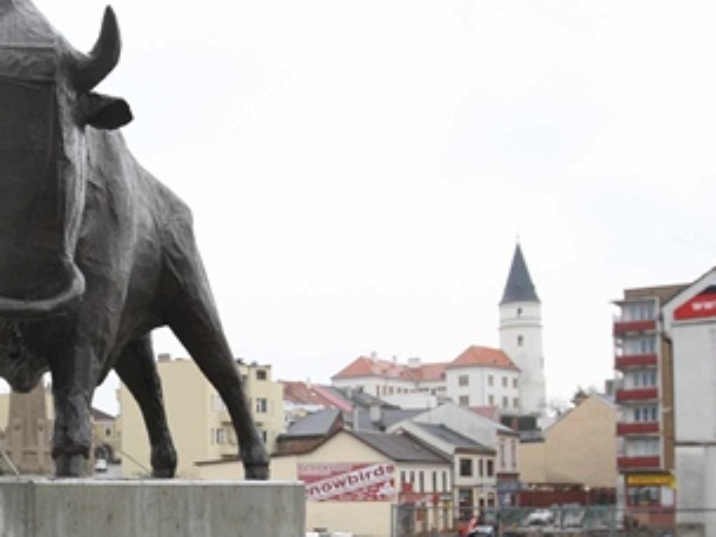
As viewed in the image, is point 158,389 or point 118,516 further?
point 158,389

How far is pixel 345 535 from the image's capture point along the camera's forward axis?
42.7 meters

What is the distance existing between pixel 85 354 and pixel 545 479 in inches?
2686

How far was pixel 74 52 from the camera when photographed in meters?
2.50

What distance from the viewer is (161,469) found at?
3.94m

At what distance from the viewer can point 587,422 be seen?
68059 mm

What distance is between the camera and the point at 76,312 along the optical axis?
2813 millimetres

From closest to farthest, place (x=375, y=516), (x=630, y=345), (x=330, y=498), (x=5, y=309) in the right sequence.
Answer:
1. (x=5, y=309)
2. (x=330, y=498)
3. (x=375, y=516)
4. (x=630, y=345)

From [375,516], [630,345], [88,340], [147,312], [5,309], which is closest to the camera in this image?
[5,309]

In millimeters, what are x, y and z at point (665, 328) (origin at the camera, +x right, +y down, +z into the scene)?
(7177, 1444, 27650)

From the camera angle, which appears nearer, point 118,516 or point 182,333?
point 118,516

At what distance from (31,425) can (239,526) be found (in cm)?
152

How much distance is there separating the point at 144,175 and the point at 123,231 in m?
0.59

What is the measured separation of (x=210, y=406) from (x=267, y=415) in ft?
26.4

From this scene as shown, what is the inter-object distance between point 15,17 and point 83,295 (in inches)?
27.1

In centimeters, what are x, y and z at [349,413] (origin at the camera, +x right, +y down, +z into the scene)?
(-49, 821, 6377)

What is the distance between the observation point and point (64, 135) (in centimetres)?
241

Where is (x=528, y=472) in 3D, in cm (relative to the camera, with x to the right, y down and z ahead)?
(1027, 1241, 6963)

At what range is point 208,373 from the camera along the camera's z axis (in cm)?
400

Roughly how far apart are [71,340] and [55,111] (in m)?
0.70

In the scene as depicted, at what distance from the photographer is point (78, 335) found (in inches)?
113

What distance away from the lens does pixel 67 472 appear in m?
2.74

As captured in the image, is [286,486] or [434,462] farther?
[434,462]
